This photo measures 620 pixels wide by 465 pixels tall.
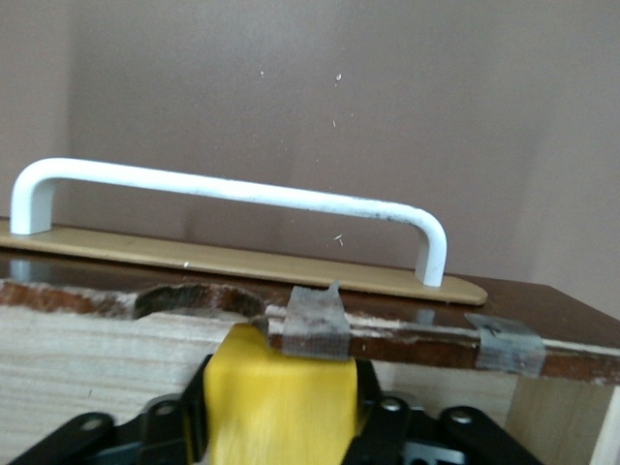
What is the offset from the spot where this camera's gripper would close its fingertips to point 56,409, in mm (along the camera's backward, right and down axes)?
(-17, -114, 26)

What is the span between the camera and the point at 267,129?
27.2cm

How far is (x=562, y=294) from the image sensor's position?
0.168 m

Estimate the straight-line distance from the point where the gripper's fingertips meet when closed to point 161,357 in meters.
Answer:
0.063

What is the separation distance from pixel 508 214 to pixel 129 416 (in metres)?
0.285

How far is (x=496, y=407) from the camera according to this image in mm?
187

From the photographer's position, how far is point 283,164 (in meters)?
0.277

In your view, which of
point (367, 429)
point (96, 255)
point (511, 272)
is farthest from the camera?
point (511, 272)

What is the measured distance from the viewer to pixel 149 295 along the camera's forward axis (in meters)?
0.108

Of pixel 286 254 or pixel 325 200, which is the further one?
pixel 286 254

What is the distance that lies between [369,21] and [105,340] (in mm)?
254

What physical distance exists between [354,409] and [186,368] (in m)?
0.095

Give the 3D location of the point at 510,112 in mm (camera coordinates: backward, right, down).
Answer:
(-274, 145, -89)

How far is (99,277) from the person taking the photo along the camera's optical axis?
11.3 centimetres

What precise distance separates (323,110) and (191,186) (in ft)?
0.535

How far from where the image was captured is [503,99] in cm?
27.2

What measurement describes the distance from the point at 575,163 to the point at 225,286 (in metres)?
0.290

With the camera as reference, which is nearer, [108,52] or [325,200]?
[325,200]

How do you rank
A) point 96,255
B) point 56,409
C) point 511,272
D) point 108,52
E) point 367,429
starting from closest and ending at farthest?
point 367,429, point 96,255, point 56,409, point 108,52, point 511,272

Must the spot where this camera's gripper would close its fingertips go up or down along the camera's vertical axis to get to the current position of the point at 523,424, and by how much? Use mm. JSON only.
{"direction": "down", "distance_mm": 31}

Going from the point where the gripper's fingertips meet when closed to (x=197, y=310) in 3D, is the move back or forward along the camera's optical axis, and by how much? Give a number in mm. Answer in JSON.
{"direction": "back", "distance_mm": 45}

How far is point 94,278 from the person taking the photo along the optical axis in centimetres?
11.2

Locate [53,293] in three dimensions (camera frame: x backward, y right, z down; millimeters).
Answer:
(-102, -71, 16)

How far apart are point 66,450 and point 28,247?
6.9cm

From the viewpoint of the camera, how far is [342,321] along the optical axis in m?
0.109

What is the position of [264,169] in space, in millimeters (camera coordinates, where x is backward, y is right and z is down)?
(-278, -35, -48)

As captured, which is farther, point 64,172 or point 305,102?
point 305,102
